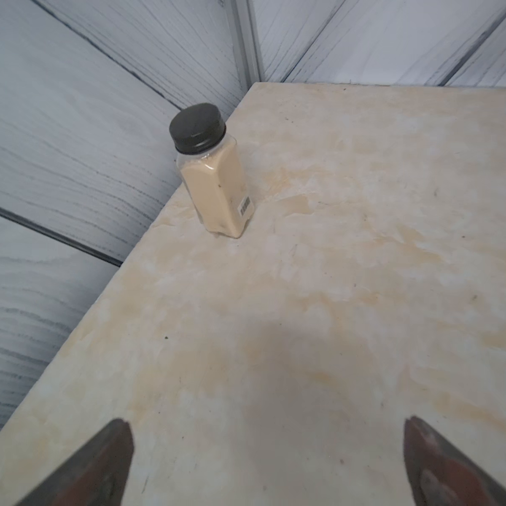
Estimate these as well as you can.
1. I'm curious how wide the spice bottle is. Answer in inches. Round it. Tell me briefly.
I'd put it at 2 inches.
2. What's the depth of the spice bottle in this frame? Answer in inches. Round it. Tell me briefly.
About 9 inches.
